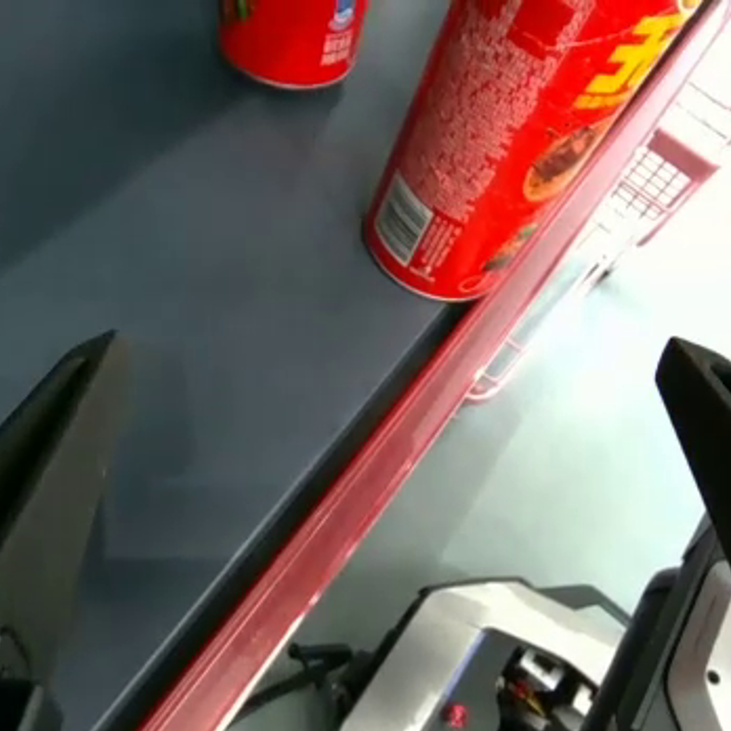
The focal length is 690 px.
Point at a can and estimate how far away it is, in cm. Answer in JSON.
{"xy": [540, 64], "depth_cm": 20.1}
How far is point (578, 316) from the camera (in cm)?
159.3
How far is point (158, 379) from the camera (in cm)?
25.0
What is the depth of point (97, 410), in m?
0.109
